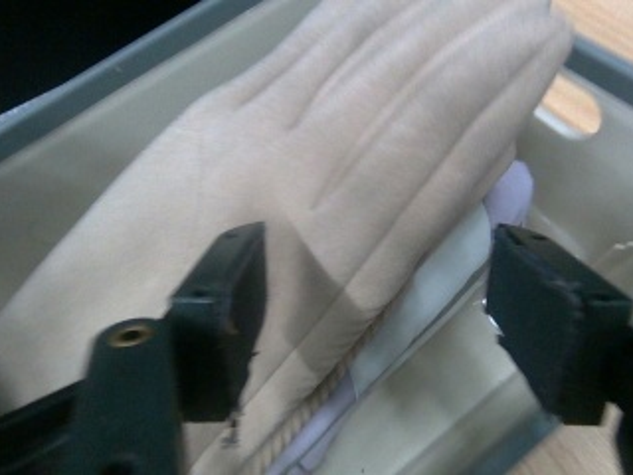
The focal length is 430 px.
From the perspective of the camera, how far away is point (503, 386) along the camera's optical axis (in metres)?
0.17

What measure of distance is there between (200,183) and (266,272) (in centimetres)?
4.3

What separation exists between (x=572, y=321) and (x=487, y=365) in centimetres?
12.5

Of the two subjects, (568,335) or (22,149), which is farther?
(22,149)

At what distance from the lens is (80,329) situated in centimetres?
10.9

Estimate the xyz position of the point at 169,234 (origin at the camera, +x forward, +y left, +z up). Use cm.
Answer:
(12.7, 4.3, 0.1)

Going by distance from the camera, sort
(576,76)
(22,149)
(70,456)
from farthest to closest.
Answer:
(22,149)
(576,76)
(70,456)

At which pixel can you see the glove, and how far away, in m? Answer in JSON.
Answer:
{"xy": [362, 127], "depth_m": 0.124}

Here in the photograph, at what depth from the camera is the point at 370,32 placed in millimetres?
135

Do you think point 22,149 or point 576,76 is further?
point 22,149

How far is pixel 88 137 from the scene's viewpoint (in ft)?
0.61

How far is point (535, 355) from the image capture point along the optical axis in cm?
7.7

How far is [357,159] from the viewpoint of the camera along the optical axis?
0.12 metres

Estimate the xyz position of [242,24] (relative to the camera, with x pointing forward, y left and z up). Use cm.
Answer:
(19.1, 3.3, 9.4)

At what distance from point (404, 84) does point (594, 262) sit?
0.400 feet

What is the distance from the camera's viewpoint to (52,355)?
0.355 feet

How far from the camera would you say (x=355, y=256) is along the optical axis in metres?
0.12

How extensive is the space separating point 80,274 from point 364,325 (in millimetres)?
79
